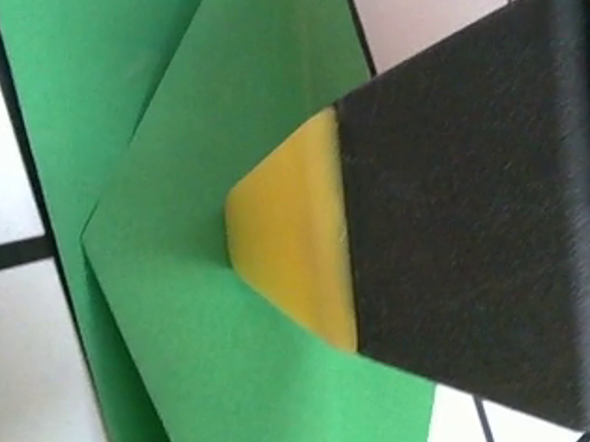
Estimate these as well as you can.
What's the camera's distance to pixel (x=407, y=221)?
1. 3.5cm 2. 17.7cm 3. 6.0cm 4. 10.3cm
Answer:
4
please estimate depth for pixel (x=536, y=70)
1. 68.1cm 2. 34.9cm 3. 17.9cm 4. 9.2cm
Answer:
4
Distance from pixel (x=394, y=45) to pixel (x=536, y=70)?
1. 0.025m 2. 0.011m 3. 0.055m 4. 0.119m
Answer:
4
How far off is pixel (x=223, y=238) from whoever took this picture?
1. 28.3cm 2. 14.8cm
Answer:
2
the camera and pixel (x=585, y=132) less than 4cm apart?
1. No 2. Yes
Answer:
1
